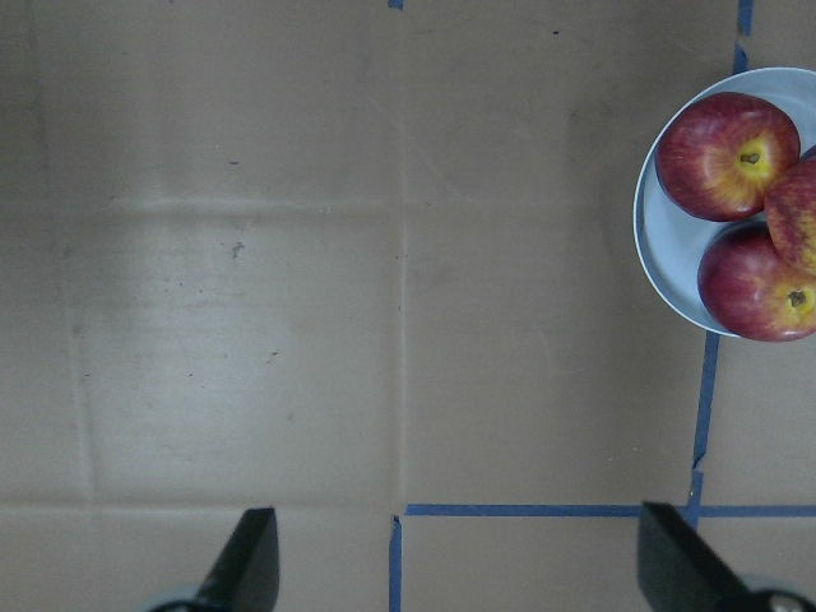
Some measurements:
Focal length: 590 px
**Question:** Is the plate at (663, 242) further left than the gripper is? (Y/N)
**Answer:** N

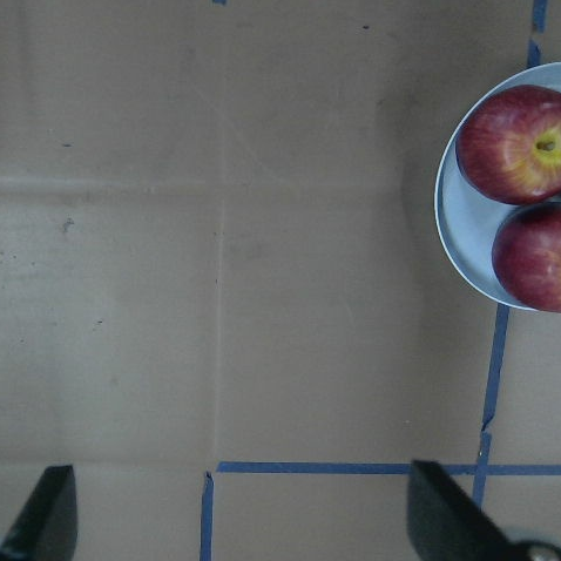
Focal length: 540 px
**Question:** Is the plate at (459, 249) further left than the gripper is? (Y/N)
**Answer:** N

